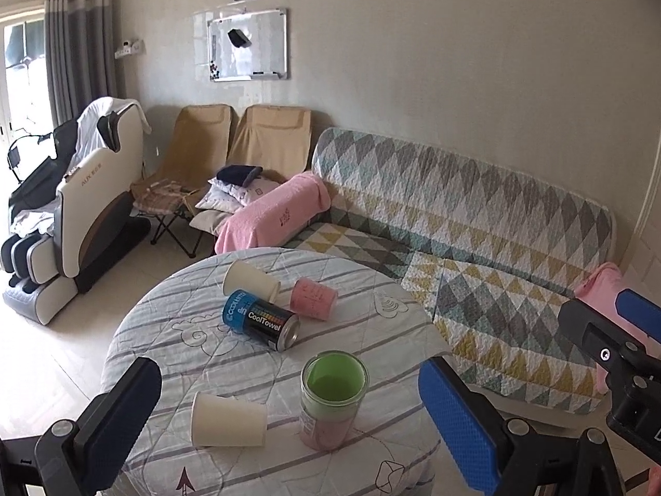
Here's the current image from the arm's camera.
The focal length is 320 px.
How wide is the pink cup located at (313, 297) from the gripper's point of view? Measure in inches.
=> Roughly 2.8 in.
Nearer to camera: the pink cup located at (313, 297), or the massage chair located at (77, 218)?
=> Closer: the pink cup
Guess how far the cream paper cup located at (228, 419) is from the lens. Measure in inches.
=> I'd say 13.1 in.
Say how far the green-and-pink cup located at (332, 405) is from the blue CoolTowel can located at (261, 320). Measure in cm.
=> Roughly 21.8 cm in a straight line.
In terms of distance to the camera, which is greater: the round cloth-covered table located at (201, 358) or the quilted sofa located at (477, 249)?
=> The quilted sofa sits farther back.
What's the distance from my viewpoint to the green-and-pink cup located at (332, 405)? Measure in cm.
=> Around 27.7 cm.
